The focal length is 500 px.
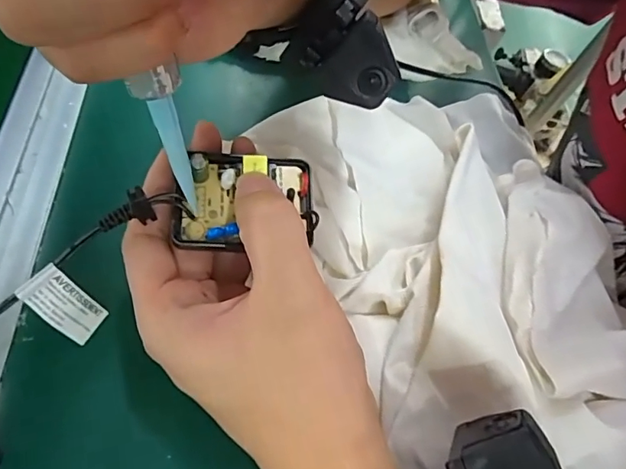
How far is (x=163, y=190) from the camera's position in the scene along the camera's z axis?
0.205m

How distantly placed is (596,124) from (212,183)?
20.6 centimetres

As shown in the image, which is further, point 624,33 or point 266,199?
point 624,33

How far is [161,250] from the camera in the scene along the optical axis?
19.7 cm

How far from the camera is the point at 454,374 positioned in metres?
0.215

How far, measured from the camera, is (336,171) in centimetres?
27.6

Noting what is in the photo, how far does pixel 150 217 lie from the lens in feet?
0.643

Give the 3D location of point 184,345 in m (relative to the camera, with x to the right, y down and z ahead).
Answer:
(-0.046, 0.039, 0.173)

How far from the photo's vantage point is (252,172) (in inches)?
7.82

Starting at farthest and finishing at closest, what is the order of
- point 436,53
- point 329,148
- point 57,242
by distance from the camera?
point 436,53, point 329,148, point 57,242

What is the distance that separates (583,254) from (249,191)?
173 millimetres

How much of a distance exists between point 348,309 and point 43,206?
167 millimetres

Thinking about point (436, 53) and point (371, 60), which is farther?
point (436, 53)

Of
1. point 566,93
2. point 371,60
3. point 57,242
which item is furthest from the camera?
point 566,93

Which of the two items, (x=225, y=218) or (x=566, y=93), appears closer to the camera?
(x=225, y=218)

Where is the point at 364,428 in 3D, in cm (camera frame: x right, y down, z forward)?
(1.6, 6.3, 17.2)

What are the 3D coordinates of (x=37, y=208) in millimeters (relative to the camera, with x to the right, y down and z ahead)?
(-149, -14, 249)

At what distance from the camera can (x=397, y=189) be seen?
29.1 centimetres

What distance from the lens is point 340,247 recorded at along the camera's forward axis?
264mm

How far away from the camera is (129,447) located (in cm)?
55.7

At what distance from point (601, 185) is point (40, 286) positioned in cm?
28.1

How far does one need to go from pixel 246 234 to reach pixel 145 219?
5.0cm

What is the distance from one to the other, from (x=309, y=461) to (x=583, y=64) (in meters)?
0.705
